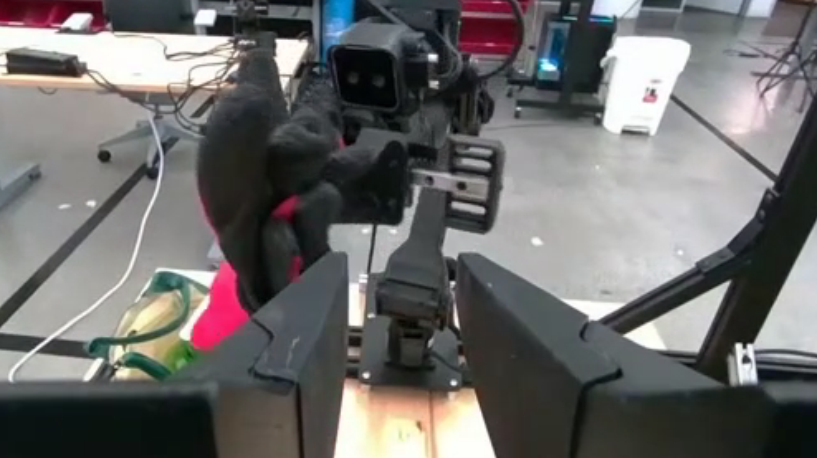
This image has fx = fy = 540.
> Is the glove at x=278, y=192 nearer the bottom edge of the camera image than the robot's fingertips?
no
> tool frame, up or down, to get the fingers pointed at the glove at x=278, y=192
down
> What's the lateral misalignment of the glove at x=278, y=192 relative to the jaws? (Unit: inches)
1.8 inches to the left
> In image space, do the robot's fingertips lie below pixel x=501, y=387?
no
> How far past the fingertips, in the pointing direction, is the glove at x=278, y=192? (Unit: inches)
5.2 inches
